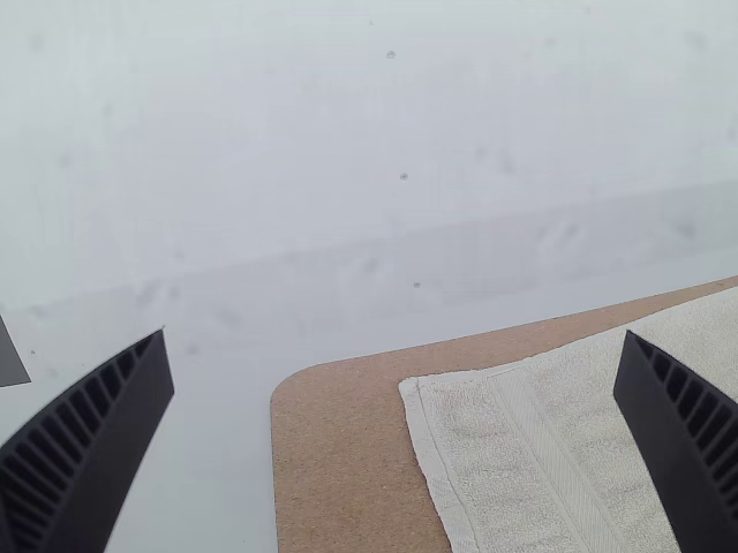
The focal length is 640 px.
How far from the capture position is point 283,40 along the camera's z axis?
0.632 metres

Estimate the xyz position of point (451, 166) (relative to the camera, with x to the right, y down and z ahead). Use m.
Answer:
(0.063, -0.143, 0.740)

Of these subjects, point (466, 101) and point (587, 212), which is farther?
point (587, 212)

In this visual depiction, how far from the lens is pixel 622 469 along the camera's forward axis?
1.106 feet

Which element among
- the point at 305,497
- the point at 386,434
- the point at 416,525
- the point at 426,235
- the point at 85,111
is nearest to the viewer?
the point at 416,525

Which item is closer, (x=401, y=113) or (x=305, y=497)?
(x=305, y=497)

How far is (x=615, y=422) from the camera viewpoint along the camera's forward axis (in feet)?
1.220

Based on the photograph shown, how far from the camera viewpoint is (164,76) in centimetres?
62.5

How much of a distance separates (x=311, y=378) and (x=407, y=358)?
7.0 centimetres

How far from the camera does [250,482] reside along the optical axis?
0.368 m

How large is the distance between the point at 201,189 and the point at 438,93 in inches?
11.55

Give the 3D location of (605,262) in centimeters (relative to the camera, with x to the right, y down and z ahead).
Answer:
(28.9, -3.6, 84.5)

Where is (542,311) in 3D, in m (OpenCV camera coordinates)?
(0.114, 0.019, 0.491)

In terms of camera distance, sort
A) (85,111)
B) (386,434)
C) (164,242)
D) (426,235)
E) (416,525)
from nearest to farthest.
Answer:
(416,525) < (386,434) < (85,111) < (164,242) < (426,235)

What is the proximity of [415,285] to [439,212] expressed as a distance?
0.102 metres

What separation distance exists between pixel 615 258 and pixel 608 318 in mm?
408

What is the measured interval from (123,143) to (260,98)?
0.169 metres

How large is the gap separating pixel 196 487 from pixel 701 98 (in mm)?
765

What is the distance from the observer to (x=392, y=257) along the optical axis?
2.580ft

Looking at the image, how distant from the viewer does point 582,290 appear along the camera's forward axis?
508mm

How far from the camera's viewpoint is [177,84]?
63.3 cm

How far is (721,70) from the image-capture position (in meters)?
0.724
